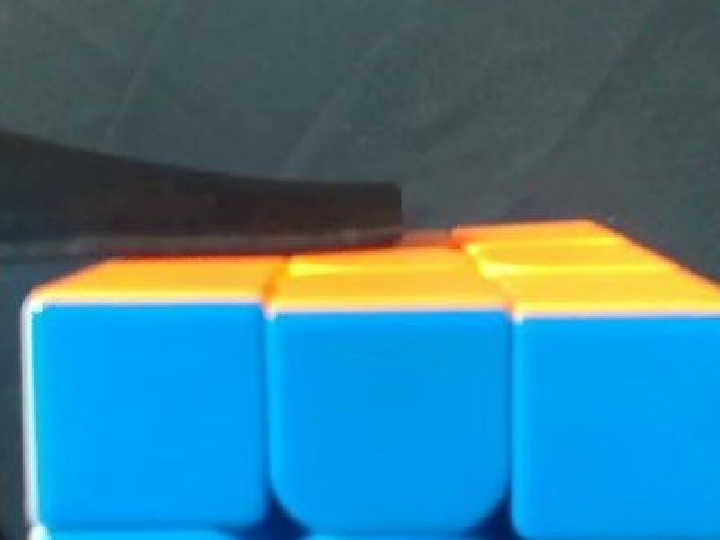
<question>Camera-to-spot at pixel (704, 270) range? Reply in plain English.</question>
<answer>The range from the camera to the spot at pixel (704, 270) is 37.5 cm.</answer>
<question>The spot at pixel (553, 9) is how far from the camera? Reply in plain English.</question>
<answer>The spot at pixel (553, 9) is at a depth of 41.3 cm.</answer>
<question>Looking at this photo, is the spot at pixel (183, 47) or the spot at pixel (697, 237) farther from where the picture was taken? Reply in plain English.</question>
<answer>Of the spot at pixel (183, 47) and the spot at pixel (697, 237), the one farther from the camera is the spot at pixel (183, 47).</answer>
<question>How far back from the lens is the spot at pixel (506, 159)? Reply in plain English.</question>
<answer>By my estimate, the spot at pixel (506, 159) is 41.7 cm from the camera.</answer>
